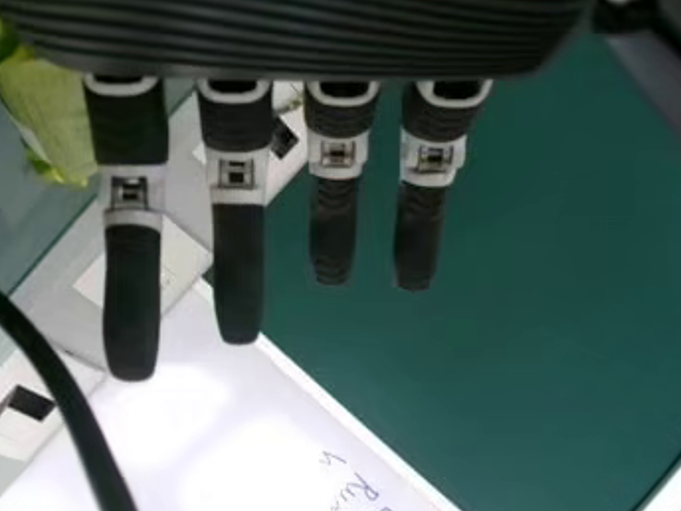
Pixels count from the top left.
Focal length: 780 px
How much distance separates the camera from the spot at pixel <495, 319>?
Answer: ~0.613 meters.
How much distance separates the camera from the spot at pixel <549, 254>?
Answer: ~0.613 meters.
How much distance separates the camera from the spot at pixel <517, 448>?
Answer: ~0.632 meters.
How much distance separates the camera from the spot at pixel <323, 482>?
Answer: ~0.610 meters.
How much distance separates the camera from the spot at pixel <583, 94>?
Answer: ~0.596 meters.
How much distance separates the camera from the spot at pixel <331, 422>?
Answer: ~0.604 meters.
